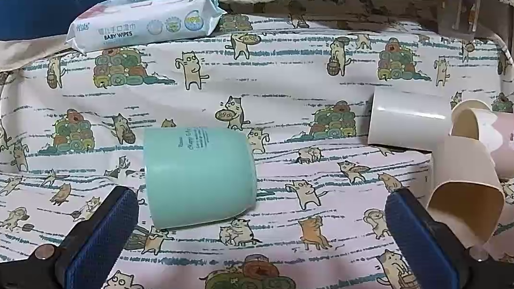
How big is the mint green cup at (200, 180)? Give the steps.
Actual size ≈ 8.2 cm
Opposite edges: (195, 127), (205, 223)
Size in the image = √((205 − 195)² + (223 − 127)²) = 97 px
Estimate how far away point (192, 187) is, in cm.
21.6
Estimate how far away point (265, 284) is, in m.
0.186
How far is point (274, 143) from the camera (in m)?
0.414
